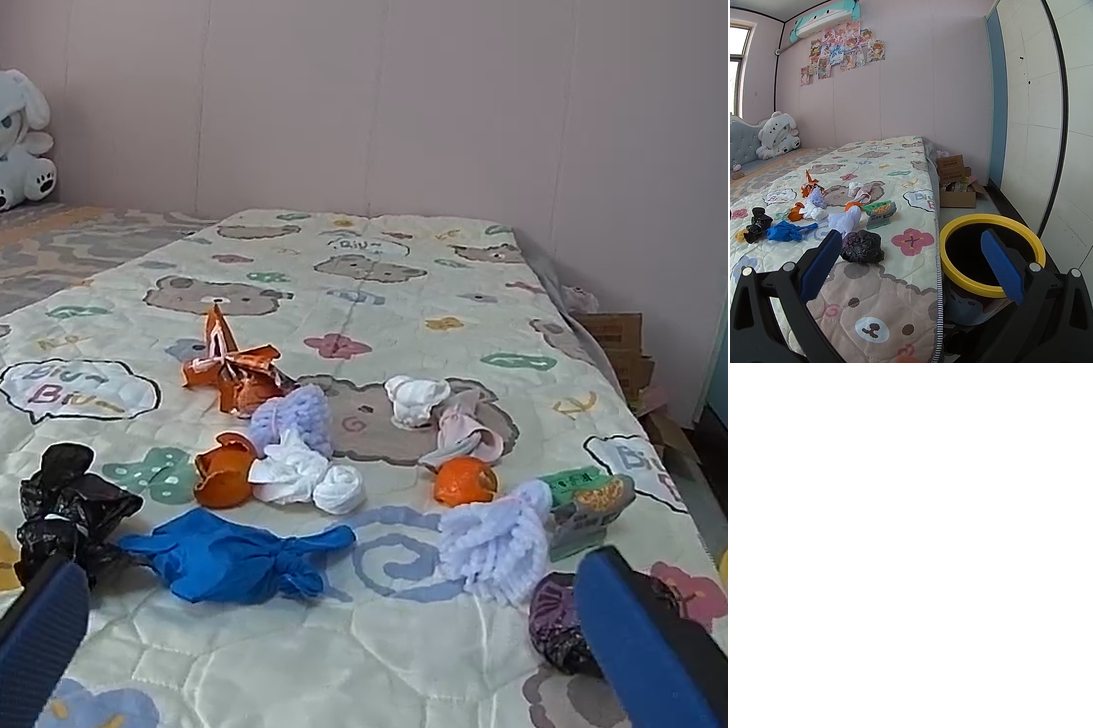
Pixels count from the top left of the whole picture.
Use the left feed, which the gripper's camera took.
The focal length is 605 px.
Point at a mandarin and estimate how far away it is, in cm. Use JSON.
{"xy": [466, 479], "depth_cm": 43.5}
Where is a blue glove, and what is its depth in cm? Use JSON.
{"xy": [237, 552], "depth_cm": 31.4}
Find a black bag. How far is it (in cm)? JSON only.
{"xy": [69, 507], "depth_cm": 34.7}
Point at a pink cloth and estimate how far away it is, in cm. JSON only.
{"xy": [466, 429], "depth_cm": 51.0}
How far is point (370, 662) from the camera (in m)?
0.285
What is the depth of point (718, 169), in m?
1.499
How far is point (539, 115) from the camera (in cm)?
160.6
